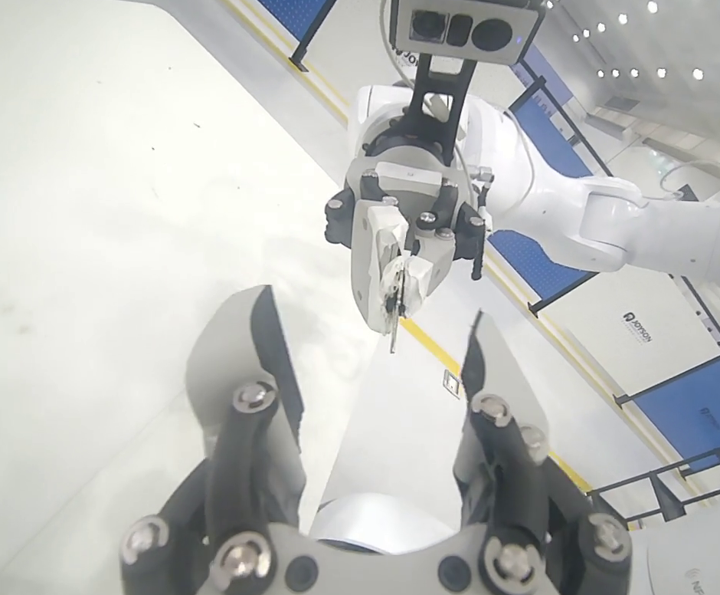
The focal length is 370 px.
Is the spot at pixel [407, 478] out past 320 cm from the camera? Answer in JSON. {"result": false}
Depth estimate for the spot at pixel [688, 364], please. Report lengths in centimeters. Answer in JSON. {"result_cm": 338}
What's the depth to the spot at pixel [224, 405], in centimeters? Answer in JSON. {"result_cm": 9}
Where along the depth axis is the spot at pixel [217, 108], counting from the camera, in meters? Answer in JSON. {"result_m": 0.57}
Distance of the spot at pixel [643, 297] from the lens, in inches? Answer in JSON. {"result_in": 127}
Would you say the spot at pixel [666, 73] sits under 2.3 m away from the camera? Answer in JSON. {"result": false}
